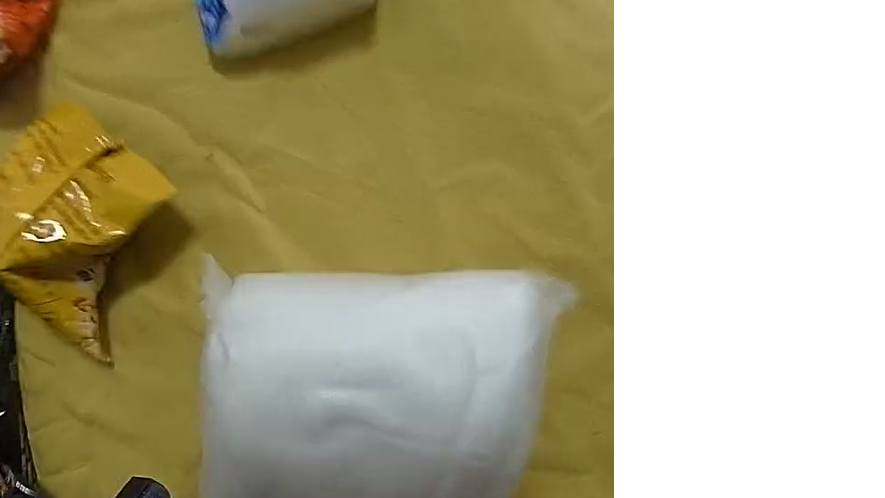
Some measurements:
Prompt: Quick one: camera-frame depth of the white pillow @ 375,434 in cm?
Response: ~13.4cm

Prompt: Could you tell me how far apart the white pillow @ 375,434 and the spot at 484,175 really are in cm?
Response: ~9.5cm

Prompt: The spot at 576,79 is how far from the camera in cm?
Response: ~17.3cm

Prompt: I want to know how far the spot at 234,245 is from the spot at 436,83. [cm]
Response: ~9.1cm

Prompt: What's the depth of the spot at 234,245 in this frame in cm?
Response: ~19.6cm

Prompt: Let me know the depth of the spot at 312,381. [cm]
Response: ~13.9cm

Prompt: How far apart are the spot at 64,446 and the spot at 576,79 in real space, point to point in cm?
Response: ~24.2cm

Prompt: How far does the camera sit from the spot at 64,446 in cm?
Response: ~20.3cm

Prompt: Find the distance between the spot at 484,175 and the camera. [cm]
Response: ~17.8cm

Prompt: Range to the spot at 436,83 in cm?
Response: ~18.5cm

